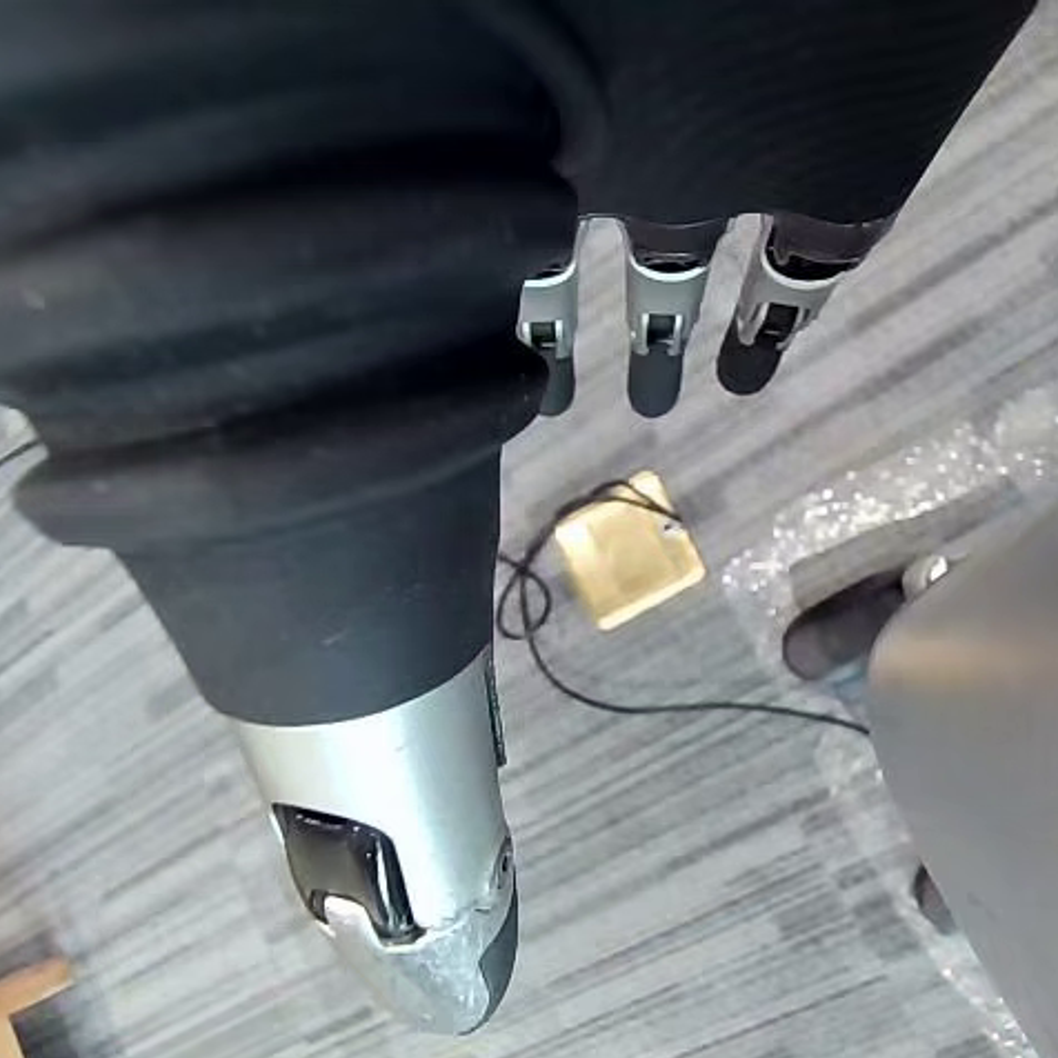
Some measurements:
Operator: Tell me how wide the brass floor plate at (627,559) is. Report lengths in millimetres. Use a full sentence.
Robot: The width of the brass floor plate at (627,559) is 117 mm.
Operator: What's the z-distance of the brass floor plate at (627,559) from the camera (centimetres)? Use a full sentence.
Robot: In this image, the depth of the brass floor plate at (627,559) is roughly 62.6 cm.
